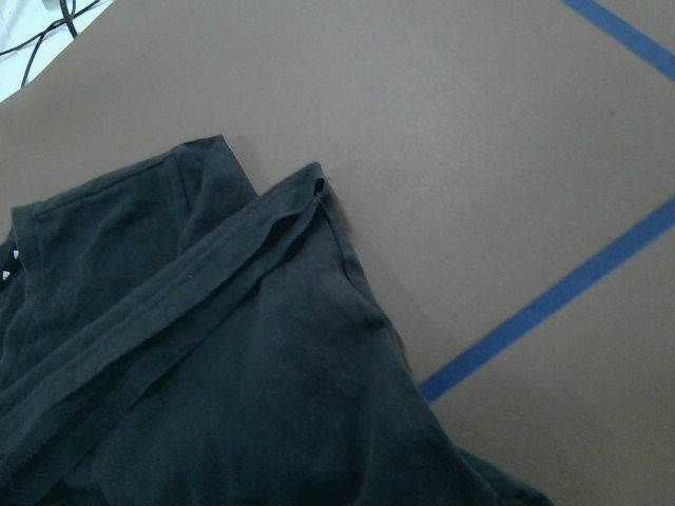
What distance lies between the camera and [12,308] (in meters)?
0.342

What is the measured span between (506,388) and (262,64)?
248 millimetres

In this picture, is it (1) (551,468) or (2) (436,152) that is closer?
(1) (551,468)

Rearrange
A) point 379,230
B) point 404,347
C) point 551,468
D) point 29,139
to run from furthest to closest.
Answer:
point 29,139 → point 379,230 → point 404,347 → point 551,468

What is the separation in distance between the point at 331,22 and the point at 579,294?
0.221m

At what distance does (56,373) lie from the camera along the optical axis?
0.308 meters

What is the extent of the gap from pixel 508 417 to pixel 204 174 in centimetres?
21.9

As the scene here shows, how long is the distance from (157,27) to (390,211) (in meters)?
0.252

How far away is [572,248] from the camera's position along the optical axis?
0.220m

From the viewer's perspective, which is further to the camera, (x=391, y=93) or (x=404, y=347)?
(x=391, y=93)

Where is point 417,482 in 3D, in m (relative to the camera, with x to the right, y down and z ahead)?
(0.033, 0.098, 0.206)

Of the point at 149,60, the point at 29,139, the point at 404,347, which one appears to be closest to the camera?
the point at 404,347

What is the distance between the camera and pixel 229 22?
0.346 meters

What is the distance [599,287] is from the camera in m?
0.212

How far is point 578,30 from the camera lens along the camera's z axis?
0.816 feet

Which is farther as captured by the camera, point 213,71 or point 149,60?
point 149,60

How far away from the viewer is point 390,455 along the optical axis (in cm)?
21.3

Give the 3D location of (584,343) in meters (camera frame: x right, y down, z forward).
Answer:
(0.105, 0.039, 0.208)

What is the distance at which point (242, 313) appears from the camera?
26.6cm

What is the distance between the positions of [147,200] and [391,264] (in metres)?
0.174

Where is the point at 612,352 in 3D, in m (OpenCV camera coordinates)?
(0.114, 0.042, 0.203)

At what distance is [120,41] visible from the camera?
0.385 m

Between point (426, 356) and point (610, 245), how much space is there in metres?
0.096
